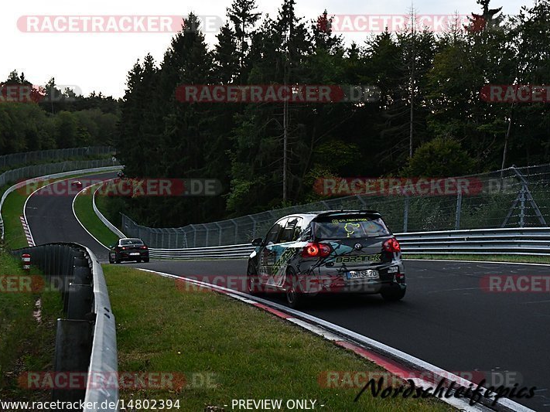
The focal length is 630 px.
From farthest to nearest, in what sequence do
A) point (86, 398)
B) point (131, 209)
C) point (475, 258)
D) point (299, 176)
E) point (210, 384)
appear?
point (131, 209)
point (299, 176)
point (475, 258)
point (210, 384)
point (86, 398)

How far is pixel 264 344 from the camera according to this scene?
22.4 feet

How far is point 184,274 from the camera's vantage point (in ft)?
62.1

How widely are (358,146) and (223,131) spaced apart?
14.4m

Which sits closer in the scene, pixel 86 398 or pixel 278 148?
pixel 86 398

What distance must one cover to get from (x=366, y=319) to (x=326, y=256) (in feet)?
4.53

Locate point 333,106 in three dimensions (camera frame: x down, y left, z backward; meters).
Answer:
(-8.75, -5.15, -55.23)

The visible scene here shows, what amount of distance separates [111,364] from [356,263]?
645 centimetres

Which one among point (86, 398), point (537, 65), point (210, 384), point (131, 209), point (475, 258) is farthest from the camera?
point (131, 209)

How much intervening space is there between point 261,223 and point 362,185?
69.0 feet

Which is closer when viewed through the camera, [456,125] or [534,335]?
[534,335]

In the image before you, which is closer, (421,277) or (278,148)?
(421,277)

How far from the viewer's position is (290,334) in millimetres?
7520

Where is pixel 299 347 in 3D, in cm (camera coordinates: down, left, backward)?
(150, -26, -669)

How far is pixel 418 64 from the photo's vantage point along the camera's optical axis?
54554 millimetres

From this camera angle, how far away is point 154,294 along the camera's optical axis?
40.1 ft

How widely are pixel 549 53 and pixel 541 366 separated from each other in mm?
41746

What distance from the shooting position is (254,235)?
101 feet

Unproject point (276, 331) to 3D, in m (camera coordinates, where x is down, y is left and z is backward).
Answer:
(1.55, -0.02, -7.77)

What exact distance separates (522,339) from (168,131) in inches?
2462

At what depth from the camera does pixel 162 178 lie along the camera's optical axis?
7048 cm

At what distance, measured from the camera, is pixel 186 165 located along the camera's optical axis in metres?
67.4

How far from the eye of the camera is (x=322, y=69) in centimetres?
5510
